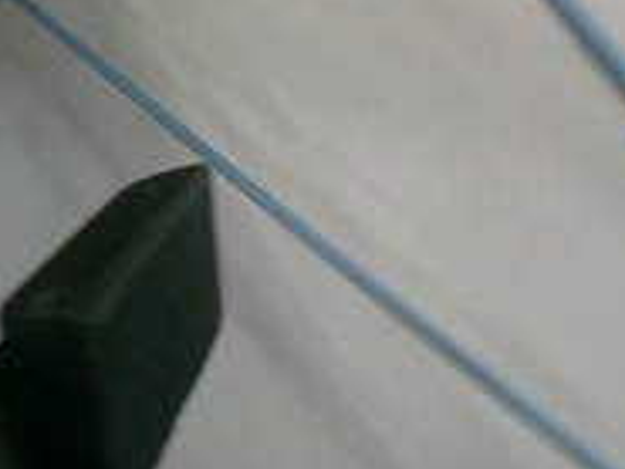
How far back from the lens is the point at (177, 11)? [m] 0.351m
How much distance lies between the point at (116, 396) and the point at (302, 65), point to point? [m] 0.269m
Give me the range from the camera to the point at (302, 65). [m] 0.327m
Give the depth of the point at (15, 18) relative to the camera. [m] 0.362m
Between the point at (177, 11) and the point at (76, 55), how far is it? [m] 0.050m
